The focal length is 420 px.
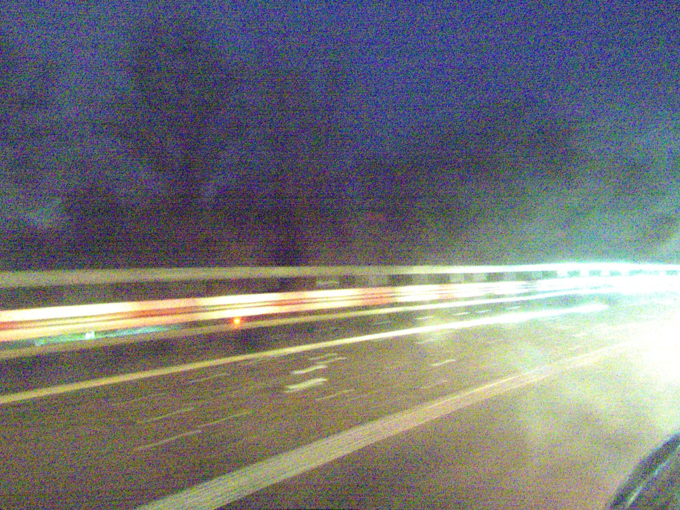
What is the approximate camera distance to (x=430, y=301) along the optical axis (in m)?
11.1

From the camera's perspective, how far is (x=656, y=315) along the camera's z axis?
36.4ft

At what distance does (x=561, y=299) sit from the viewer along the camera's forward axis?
1326 centimetres

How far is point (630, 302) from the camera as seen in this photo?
44.5ft

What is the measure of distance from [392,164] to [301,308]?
23.6 metres

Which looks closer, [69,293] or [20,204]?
[69,293]

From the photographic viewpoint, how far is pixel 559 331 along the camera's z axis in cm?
843

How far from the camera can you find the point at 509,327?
8773mm

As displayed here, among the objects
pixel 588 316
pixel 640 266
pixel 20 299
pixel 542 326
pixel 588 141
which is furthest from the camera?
pixel 588 141

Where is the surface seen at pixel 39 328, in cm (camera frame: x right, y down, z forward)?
(-332, 78, 449)

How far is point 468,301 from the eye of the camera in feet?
34.2

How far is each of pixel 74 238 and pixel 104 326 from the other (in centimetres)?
1908

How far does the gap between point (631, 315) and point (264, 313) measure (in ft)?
31.7

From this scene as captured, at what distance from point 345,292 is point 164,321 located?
10.6ft

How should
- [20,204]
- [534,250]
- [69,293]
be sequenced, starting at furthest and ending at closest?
[534,250], [20,204], [69,293]

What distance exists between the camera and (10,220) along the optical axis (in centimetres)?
1780

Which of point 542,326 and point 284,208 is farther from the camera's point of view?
point 284,208

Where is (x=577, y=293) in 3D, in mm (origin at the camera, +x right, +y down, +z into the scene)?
(7646, 1175, 14112)

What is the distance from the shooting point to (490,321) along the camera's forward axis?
9448 millimetres

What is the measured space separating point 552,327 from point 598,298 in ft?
17.0

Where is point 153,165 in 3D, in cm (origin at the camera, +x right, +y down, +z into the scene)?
(-807, -370, 1775)

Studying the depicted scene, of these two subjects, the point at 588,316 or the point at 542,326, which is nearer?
the point at 542,326

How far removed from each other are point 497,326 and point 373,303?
2.78 metres
